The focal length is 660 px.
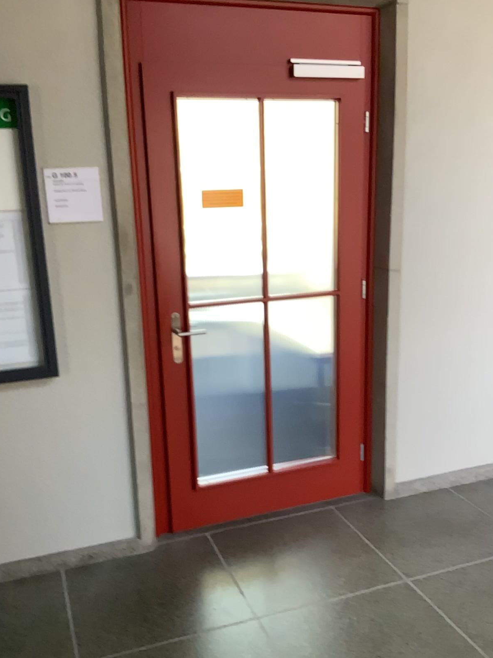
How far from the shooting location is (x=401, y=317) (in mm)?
3320

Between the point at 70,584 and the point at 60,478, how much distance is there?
440 millimetres

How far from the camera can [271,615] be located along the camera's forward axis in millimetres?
2540

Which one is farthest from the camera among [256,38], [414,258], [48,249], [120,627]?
[414,258]

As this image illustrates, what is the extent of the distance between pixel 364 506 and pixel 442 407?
0.68 m

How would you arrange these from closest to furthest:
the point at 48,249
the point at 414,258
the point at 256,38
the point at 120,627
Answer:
the point at 120,627
the point at 48,249
the point at 256,38
the point at 414,258

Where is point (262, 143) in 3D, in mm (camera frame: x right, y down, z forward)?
(70, -812, 2935)

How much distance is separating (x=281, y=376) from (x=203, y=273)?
2.10 feet

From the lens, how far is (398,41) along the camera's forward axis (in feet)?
9.88

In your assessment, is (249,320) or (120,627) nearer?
(120,627)

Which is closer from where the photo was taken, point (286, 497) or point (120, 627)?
point (120, 627)

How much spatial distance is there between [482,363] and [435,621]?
1520 mm

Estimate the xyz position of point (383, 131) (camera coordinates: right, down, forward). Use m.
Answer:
(0.64, -0.92, 3.11)

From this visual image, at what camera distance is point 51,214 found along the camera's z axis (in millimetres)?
2652

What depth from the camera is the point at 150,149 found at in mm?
2767

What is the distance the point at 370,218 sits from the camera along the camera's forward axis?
10.6 ft

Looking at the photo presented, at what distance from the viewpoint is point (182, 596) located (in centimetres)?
267

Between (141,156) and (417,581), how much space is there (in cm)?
209

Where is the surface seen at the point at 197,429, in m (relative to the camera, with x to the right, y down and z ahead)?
(-0.23, 0.47, 3.12)

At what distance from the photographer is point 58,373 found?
2780mm

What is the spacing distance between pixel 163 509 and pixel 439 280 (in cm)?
177

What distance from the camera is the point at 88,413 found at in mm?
2868
